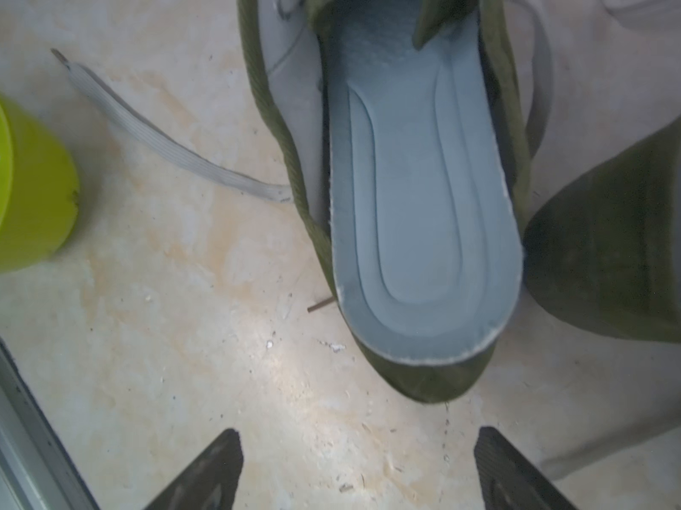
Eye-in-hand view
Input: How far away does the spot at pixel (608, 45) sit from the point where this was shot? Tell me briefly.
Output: Roughly 14.8cm.
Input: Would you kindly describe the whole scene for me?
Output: An olive-green shoe with a blue-grey insole lifted partly out of it sits on a pale, marbled surface with bits of debris. Another olive-green item is beside it on the right, with loose laces around, and a bright lime-green object is at the left edge. Two dark gripper fingers reach in from the bottom, and a metallic strip runs across the lower left corner.
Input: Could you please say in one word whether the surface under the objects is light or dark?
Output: Light
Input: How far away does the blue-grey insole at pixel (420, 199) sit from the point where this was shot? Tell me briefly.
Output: The blue-grey insole at pixel (420, 199) sits about 9.7cm away.
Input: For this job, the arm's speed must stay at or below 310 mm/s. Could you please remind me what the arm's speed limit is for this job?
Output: The arm's speed limit for this job is 310 mm/s.
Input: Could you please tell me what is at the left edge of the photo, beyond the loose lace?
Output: A bright lime-green rounded object is at the left edge, beyond the lace.
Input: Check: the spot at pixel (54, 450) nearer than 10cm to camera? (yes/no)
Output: no
